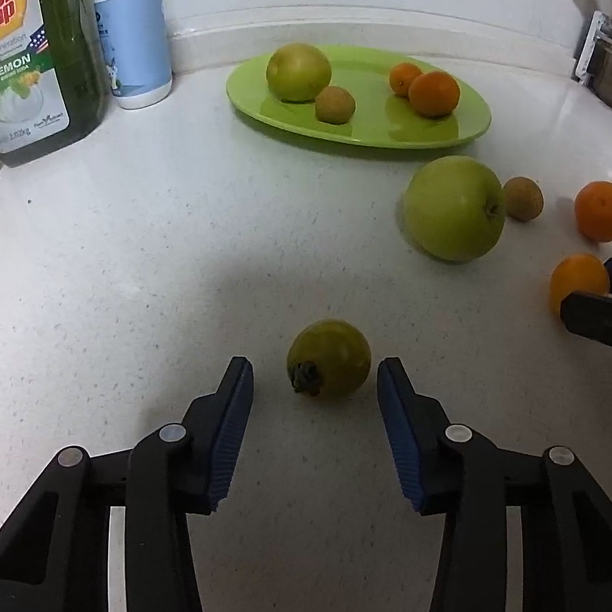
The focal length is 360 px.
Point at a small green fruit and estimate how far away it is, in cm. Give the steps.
Location: (329, 358)
Opposite edges: (286, 359), (371, 359)
Apparent span = 371 - 286 = 85 px
True span ≈ 2.8 cm
Depth = focal length × true span / apparent span = 360 × 2.8 / 85 = 11.9 cm
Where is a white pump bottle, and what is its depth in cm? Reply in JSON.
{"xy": [132, 32], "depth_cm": 21.4}
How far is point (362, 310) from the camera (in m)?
0.150
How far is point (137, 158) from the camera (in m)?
0.220
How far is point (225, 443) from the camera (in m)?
0.080
